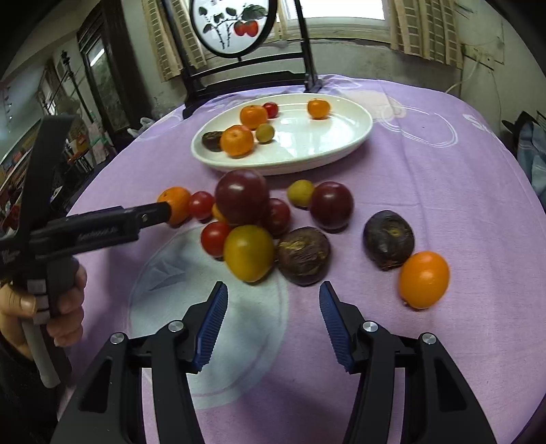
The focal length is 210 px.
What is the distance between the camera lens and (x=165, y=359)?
0.06 meters

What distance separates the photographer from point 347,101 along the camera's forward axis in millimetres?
279

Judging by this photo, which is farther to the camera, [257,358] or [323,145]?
[323,145]

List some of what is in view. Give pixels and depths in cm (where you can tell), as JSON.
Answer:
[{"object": "white plate", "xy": [341, 143]}, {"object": "worktop", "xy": [443, 171], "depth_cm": 18.4}, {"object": "yellow tomato", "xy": [249, 252], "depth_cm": 14.1}]

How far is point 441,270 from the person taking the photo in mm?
100

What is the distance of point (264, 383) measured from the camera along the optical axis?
0.11 meters

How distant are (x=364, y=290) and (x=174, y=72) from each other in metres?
1.27

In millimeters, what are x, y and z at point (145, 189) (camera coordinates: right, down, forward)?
(-204, -69, 284)

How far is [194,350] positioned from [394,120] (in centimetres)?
37.0

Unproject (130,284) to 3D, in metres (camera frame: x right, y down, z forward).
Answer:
(-0.150, 0.054, 0.178)

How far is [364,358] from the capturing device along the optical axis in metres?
0.06

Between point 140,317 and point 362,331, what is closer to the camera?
point 362,331

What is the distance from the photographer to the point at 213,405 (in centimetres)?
10.3

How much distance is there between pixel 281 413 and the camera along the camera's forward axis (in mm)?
96

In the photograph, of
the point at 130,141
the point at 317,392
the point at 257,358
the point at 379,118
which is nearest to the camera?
the point at 317,392

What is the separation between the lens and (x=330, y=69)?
0.79m

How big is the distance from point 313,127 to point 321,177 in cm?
12.0

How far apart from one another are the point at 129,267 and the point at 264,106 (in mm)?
322
